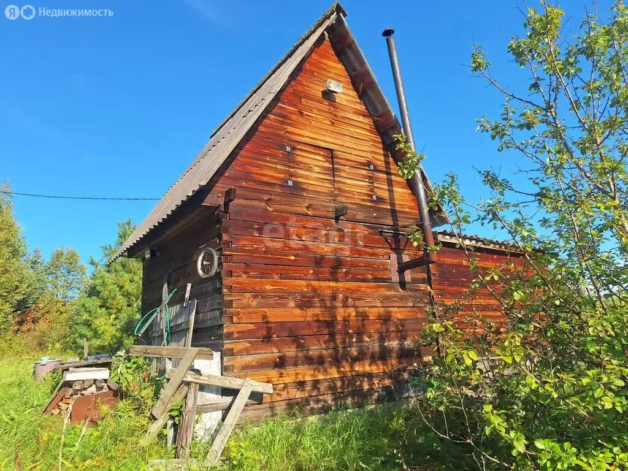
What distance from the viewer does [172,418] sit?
5.96 m

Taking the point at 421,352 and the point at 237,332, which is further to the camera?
the point at 421,352

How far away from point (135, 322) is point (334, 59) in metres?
14.1

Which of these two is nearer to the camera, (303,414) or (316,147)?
(303,414)

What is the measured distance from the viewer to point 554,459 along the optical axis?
3.15 meters

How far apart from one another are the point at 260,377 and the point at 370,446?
195cm

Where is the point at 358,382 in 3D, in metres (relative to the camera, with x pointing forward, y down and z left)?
(7.75, 2.71, -0.82)

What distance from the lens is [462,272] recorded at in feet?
36.1

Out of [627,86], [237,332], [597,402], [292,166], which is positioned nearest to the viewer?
[597,402]

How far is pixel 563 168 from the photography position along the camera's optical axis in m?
4.59

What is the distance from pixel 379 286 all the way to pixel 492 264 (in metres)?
4.77

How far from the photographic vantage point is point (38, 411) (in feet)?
25.5

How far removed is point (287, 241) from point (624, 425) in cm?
538

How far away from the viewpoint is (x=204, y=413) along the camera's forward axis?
6.03m

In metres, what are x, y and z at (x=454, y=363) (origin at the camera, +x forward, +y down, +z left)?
(4.13, 1.26, -1.38)

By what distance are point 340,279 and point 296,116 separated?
340 centimetres

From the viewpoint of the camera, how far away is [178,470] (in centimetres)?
510

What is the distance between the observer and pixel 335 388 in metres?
7.45

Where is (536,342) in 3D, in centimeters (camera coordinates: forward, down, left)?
(432, 110, -228)

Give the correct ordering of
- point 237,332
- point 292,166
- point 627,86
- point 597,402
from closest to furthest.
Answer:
point 597,402 → point 627,86 → point 237,332 → point 292,166

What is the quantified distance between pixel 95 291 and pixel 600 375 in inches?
880

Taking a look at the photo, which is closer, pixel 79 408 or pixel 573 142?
pixel 573 142

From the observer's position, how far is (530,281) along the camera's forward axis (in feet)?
14.1
